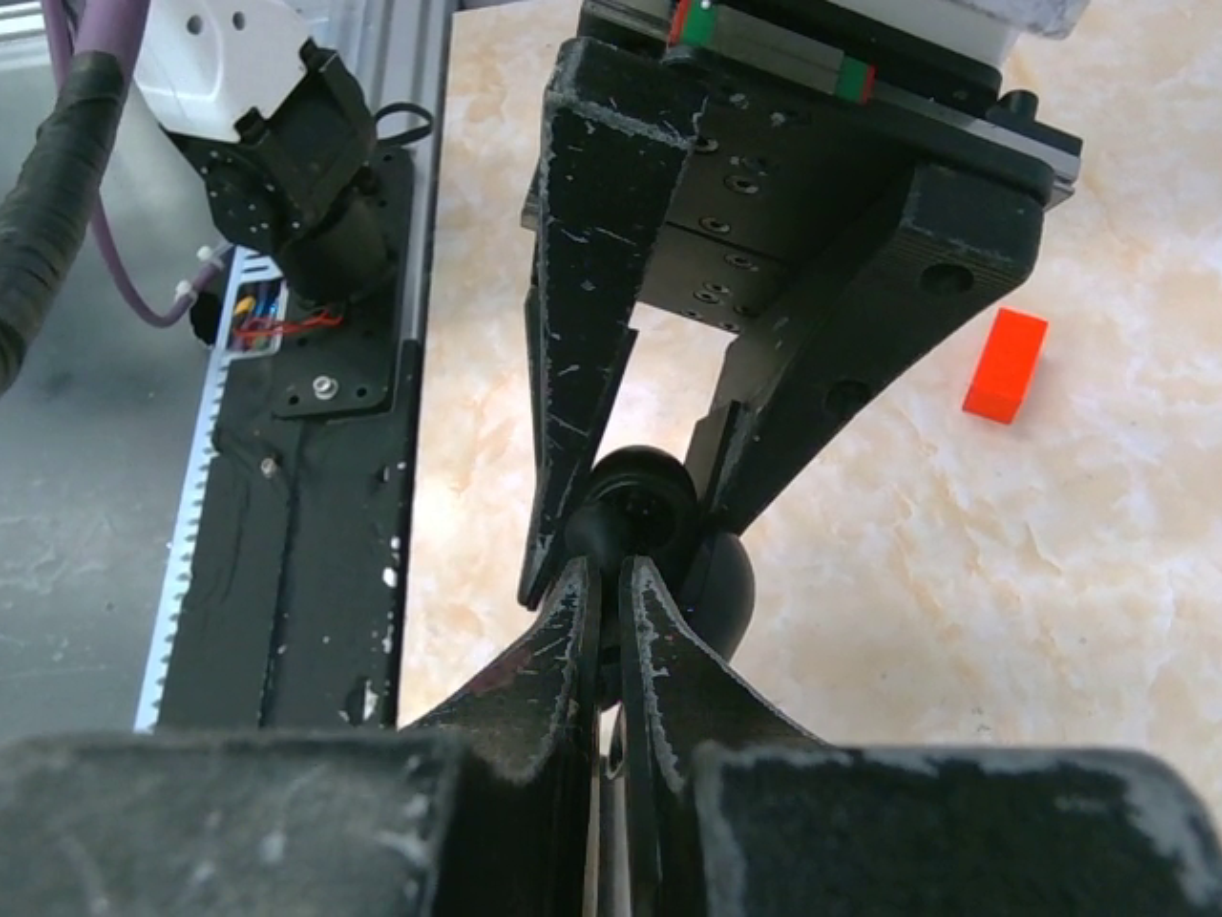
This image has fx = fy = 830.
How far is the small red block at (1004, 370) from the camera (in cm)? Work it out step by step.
Real span ≈ 5.5 cm
Opposite edges: (988, 417), (1024, 314)
Span in the image = √((1024 − 988)² + (417 − 314)²) = 109 px
Depth = focal length × real span / span in the image = 830 × 5.5 / 109 = 41.9 cm
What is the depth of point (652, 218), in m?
0.125
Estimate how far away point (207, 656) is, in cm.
41.0
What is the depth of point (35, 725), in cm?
40.7
